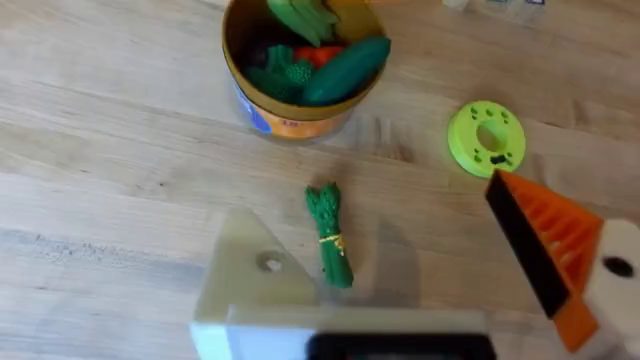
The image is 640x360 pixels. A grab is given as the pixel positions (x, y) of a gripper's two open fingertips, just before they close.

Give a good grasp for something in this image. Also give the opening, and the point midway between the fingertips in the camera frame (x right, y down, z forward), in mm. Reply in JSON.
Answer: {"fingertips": [[305, 237], [347, 232]], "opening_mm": 44, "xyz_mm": [9, 52, 368]}

